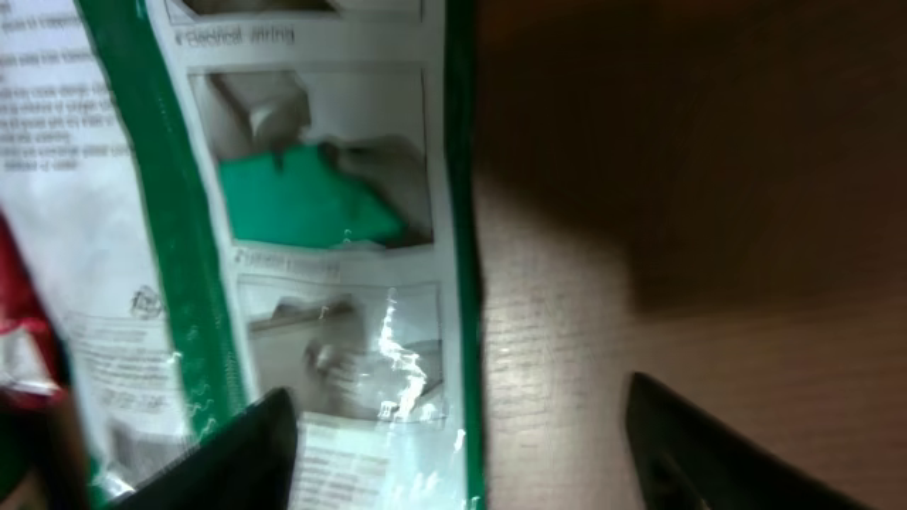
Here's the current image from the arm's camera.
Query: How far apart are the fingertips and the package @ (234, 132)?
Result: 7.7 cm
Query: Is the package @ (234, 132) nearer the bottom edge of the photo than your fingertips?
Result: no
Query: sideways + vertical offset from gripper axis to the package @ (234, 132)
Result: left by 4.7 cm; up by 5.3 cm
